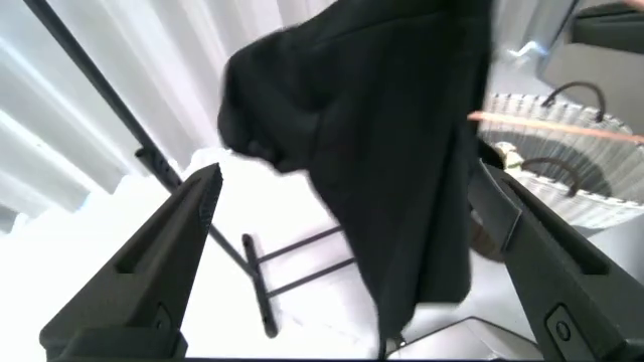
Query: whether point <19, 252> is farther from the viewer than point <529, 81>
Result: No.
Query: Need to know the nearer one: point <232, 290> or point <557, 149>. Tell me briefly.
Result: That's point <557, 149>.
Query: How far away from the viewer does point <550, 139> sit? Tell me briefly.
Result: It's about 1.02 meters away.
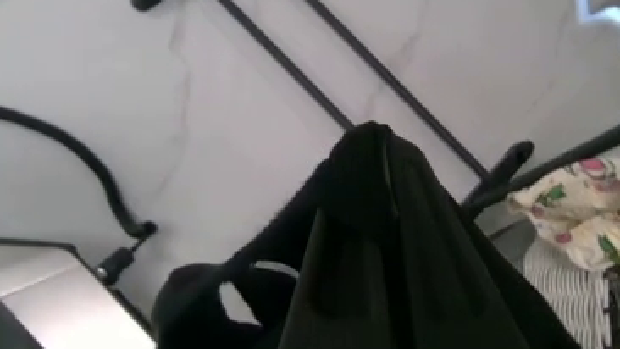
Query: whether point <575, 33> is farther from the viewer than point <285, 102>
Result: Yes.
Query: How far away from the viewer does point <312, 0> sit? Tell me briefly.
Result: It's about 1.12 meters away.
